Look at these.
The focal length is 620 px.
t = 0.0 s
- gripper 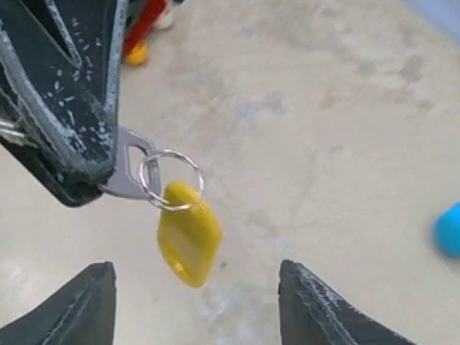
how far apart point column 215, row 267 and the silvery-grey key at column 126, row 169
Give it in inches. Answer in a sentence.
They're about 15.5 inches apart.
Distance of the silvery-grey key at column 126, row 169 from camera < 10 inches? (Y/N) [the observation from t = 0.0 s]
Y
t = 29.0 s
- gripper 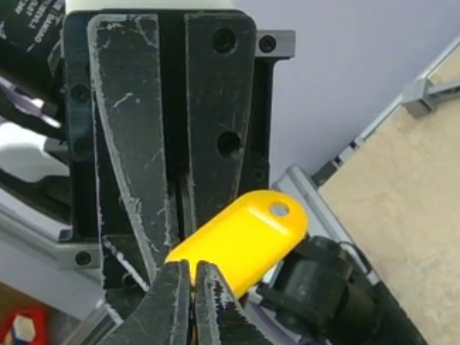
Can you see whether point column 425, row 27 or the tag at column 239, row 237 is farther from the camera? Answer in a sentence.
It's point column 425, row 27.
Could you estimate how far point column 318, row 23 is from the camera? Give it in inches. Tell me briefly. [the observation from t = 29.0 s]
30.9 inches or so.
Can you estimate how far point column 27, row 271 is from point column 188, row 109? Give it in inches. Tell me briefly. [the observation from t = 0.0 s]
Looks like 9.3 inches.
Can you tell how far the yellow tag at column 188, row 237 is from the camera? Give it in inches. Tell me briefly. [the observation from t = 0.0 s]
6.5 inches from the camera.
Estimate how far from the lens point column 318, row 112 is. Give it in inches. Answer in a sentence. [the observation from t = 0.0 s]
It's 26.2 inches away.
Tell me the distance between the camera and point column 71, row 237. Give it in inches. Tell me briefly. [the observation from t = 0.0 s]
21.5 inches, roughly.
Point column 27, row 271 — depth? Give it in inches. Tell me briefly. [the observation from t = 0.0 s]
20.6 inches, roughly.
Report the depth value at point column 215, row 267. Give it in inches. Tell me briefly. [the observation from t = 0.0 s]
21.4 inches from the camera.
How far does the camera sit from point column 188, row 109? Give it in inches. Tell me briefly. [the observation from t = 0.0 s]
25.5 inches, roughly.
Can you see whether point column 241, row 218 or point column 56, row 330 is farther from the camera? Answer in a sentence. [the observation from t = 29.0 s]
I think point column 56, row 330.
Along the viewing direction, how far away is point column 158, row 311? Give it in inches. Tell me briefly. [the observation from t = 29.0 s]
Around 4.1 inches.
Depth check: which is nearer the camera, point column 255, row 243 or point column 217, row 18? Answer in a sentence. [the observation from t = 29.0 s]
Point column 255, row 243 is nearer the lens.
